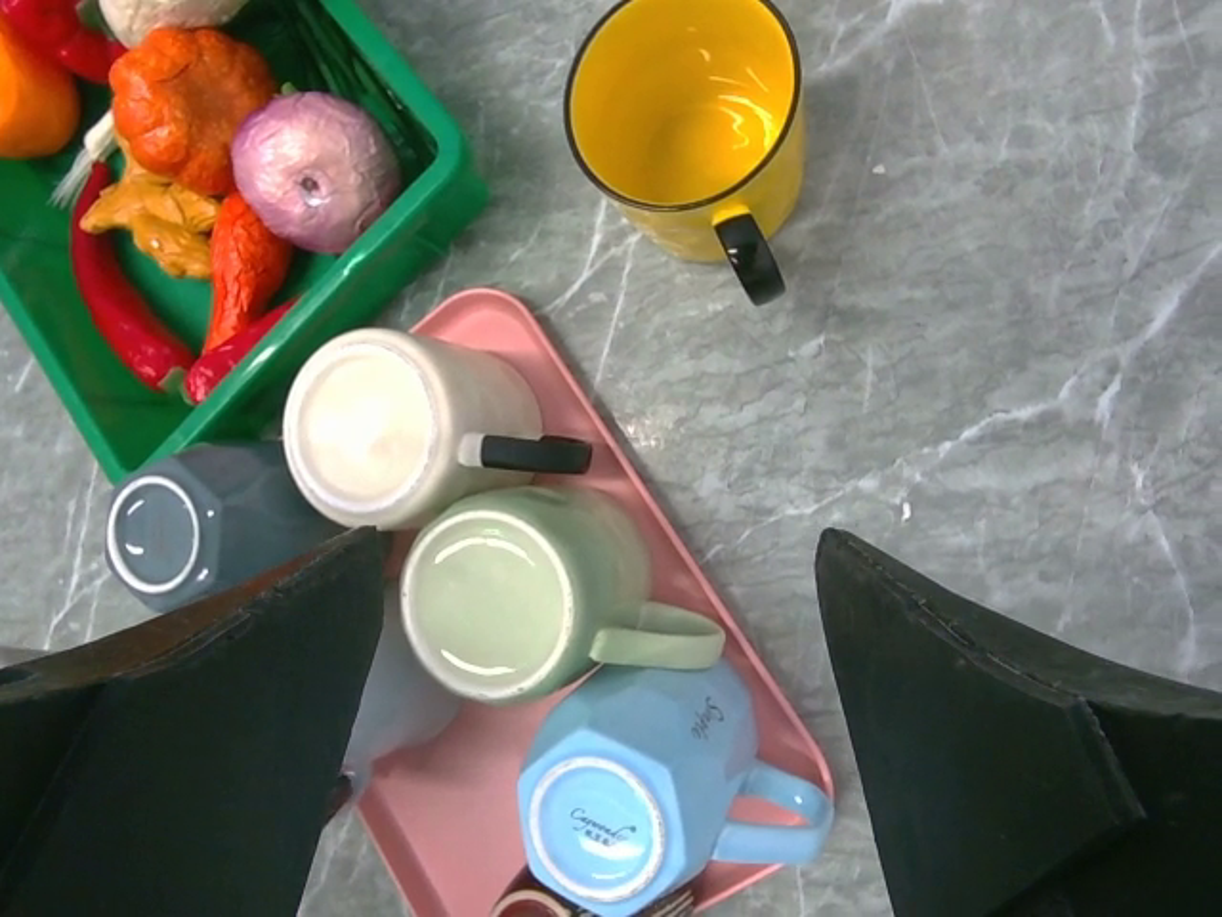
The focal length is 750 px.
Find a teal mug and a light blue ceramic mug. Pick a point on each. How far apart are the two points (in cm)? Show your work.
Teal mug: at (524, 583), depth ≈ 27.8 cm
Light blue ceramic mug: at (642, 759), depth ≈ 24.4 cm
Gap across the image ≈ 6.7 cm
Depth gap = 27.8 - 24.4 = 3.4 cm
Total distance = √(gap across the image² + depth gap²) = √(6.7² + 3.4²) = 7.5 cm
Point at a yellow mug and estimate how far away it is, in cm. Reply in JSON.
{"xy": [684, 123], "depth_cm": 35.0}
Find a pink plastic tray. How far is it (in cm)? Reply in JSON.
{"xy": [440, 807], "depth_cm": 38.3}
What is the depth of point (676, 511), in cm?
35.7
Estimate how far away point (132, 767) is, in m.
0.075
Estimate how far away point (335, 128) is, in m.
0.342
